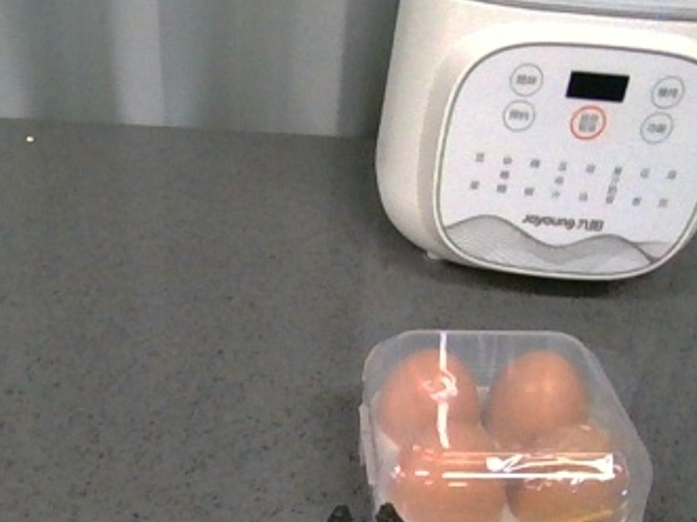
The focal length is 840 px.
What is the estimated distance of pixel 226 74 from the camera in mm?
751

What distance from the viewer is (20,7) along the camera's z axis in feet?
2.336

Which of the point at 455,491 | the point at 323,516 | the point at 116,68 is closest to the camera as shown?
the point at 455,491

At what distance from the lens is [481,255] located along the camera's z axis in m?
0.517

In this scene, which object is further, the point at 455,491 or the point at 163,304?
the point at 163,304

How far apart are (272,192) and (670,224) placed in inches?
11.15

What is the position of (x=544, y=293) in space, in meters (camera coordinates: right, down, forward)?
(0.123, 0.022, 0.545)

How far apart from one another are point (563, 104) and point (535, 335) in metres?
0.165

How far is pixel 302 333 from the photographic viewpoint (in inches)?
18.60

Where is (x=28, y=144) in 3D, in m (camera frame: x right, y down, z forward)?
(-0.270, -0.098, 0.703)

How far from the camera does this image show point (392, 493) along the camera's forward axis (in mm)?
301

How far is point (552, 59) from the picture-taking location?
46.8 centimetres

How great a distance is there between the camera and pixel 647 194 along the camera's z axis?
50.0 cm

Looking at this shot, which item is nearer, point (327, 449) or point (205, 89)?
point (327, 449)

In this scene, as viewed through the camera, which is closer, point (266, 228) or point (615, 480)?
point (615, 480)

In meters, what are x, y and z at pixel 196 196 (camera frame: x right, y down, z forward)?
(-0.114, -0.047, 0.633)

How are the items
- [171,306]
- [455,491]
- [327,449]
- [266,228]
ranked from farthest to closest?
1. [266,228]
2. [171,306]
3. [327,449]
4. [455,491]

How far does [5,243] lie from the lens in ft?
1.770

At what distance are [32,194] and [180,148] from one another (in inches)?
5.85

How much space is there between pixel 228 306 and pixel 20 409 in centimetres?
14.4

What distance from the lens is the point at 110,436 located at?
1.236 feet

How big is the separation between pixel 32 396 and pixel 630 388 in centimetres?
31.3

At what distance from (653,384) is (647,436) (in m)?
0.050
